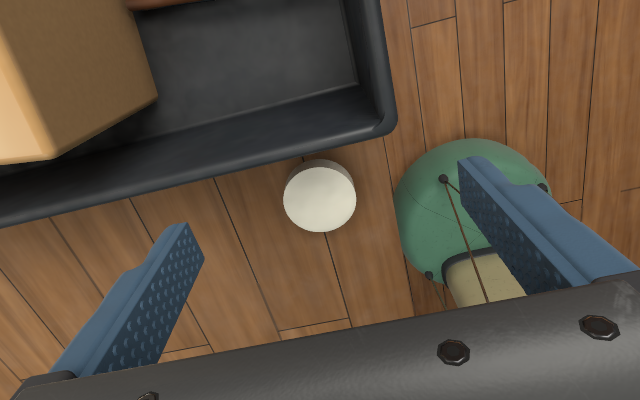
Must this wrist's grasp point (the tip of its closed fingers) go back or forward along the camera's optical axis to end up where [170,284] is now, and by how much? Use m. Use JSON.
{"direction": "back", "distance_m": 0.021}

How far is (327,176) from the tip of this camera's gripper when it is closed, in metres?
0.34

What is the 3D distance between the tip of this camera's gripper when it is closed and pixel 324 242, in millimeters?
425

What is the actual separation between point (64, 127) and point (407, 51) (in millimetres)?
1091

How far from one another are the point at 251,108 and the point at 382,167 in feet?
0.64

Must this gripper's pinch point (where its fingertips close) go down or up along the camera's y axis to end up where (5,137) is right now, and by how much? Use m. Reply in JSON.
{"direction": "up", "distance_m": 0.050}

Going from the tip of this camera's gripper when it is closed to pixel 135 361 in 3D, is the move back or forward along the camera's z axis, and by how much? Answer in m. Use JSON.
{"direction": "back", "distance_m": 0.047}

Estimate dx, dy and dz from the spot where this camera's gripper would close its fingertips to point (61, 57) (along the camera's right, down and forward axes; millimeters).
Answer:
(-204, -117, 138)

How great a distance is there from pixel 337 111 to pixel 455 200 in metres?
0.91

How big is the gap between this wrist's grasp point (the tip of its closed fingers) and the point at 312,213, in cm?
35.9

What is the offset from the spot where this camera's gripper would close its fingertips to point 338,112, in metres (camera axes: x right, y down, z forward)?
(0.017, -0.092, 0.213)

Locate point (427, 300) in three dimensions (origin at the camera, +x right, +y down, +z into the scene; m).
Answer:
(0.479, 0.448, 1.650)

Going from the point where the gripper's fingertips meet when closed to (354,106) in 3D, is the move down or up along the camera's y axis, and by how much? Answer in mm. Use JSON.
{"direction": "up", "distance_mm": 99}

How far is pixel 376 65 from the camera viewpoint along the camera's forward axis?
285 millimetres

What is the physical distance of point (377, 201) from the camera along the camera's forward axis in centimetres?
54.1

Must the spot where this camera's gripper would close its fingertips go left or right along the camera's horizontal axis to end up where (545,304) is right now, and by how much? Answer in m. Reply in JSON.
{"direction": "right", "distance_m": 0.035}

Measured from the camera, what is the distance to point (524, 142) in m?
1.32

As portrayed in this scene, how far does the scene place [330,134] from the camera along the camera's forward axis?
1.025 feet

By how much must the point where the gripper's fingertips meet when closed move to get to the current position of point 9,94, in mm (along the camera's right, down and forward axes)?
(-212, -77, 99)

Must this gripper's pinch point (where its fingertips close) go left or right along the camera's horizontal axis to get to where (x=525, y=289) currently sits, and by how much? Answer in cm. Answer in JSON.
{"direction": "right", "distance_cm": 5.5}
